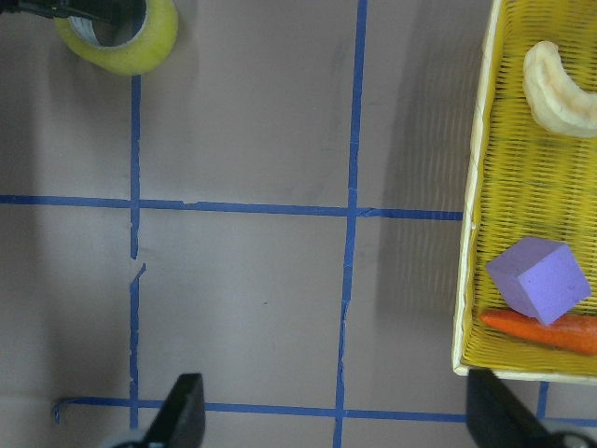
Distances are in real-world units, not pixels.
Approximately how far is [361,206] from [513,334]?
21.2 cm

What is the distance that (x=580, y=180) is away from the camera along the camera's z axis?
467 millimetres

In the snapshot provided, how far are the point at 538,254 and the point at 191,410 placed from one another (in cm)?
39.4

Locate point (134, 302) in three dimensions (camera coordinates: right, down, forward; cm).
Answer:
(-19.0, 8.9, 49.9)

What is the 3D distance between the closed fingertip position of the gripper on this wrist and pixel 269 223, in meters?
0.333

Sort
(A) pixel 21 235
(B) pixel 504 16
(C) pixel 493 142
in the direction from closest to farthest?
(B) pixel 504 16
(C) pixel 493 142
(A) pixel 21 235

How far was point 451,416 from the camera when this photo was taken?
1.658 ft

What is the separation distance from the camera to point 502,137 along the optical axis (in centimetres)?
46.3

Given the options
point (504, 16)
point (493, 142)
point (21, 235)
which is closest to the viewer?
point (504, 16)

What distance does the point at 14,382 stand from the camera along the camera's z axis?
51.4 cm

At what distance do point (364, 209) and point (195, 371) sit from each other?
277 mm

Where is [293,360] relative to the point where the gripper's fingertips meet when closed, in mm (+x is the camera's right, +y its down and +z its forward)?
(-20, 99, 341)

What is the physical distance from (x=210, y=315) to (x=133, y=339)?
0.312 feet

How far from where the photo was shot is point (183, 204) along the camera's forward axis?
48.5 centimetres

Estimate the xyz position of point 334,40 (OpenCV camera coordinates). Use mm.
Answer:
(37, -197, 461)

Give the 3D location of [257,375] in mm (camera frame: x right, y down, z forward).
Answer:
(-49, 175, 505)

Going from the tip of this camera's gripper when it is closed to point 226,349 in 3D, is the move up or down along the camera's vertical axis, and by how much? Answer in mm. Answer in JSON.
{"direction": "down", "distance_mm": 86}

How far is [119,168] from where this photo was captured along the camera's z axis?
482 mm

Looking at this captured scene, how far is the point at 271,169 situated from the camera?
47.8cm

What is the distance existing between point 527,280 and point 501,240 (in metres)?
0.072

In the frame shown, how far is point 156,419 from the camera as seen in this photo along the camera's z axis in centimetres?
11.6

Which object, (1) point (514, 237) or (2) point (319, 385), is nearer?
(1) point (514, 237)

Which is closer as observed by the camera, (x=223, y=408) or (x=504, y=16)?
(x=504, y=16)

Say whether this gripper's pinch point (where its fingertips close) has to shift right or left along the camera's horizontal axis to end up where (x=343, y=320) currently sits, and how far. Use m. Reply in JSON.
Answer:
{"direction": "right", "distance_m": 0.038}

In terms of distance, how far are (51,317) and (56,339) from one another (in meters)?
0.026

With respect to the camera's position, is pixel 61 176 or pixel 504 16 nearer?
pixel 504 16

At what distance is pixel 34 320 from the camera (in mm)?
505
